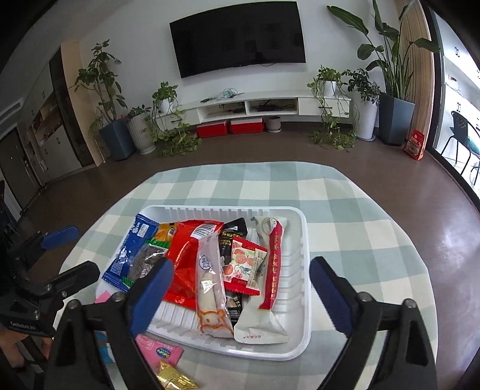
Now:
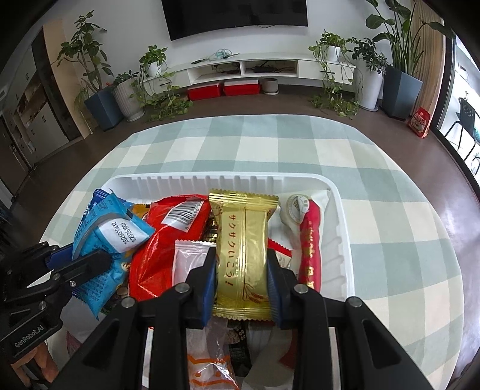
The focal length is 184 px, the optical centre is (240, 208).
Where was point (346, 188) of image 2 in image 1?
[316, 215]
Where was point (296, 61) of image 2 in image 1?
[296, 98]
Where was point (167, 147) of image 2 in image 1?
[188, 186]
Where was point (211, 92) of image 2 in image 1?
[219, 131]
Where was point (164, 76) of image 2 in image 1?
[175, 113]
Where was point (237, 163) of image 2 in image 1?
[240, 200]
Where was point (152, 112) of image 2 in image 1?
[164, 148]
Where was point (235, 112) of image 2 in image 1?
[241, 151]
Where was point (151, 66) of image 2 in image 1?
[163, 102]
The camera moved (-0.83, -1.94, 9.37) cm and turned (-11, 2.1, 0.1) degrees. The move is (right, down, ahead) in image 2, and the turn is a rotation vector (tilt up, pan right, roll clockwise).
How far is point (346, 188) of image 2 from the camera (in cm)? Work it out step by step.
Same point in image 1: (316, 215)
Lens distortion: too large to triangulate
Depth by eye: about 17.9 cm
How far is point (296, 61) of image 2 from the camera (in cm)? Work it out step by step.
Same point in image 1: (296, 98)
Lens distortion: too large to triangulate
Depth by eye: about 112.4 cm
